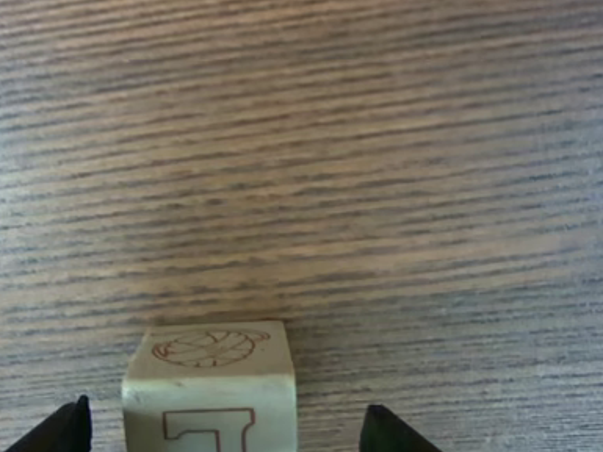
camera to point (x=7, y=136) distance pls About 102 millimetres.
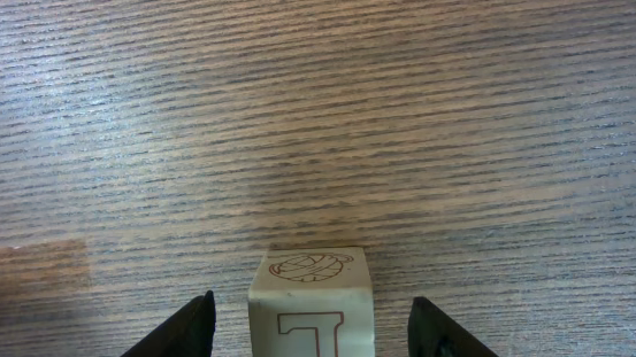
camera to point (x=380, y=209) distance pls About 115 millimetres.
